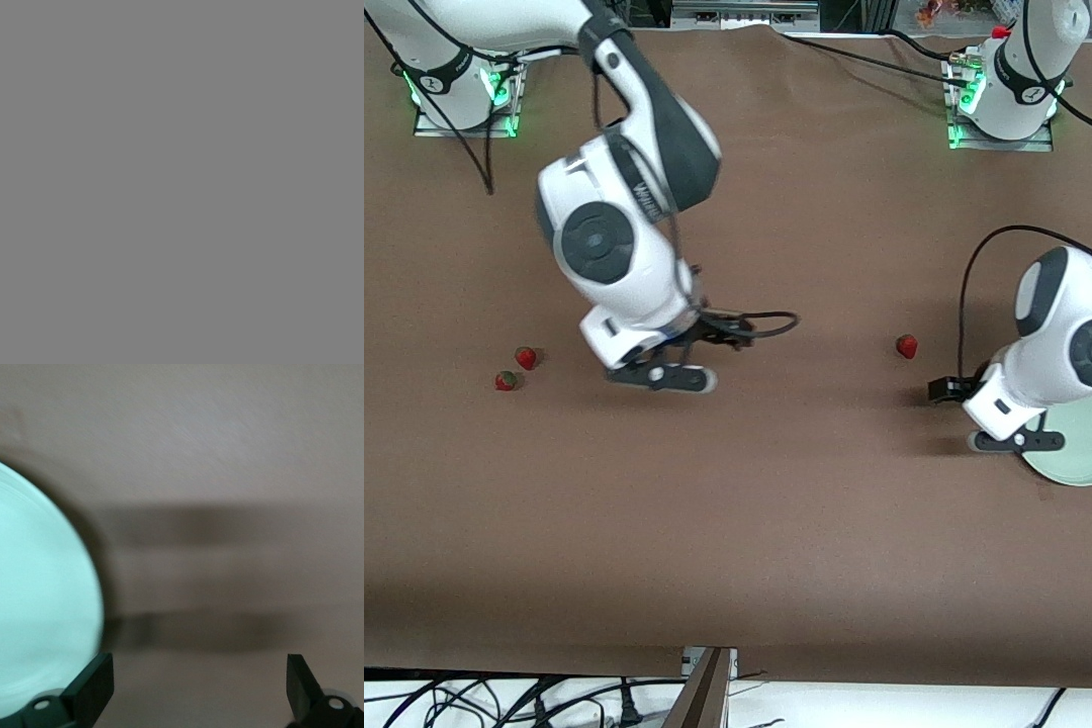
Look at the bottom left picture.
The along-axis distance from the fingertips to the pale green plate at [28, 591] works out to 1.5 inches.
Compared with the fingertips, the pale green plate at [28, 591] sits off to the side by 4.8 inches to the left.
